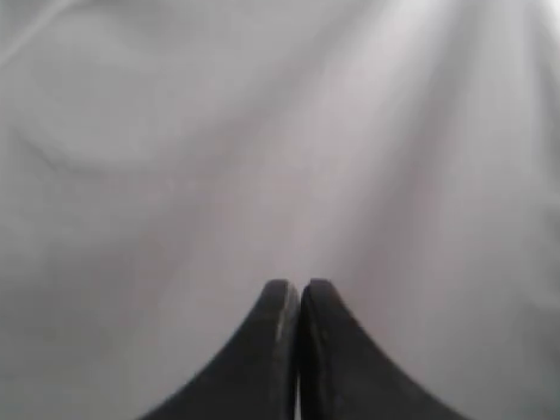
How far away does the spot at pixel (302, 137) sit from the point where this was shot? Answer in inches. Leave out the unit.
30
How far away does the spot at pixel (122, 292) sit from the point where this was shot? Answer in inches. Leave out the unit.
30
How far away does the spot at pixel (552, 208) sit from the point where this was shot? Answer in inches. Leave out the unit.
28
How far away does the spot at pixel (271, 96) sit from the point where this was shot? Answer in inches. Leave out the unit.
30
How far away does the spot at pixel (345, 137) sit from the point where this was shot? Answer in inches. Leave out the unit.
29
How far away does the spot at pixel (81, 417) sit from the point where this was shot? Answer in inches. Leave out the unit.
30
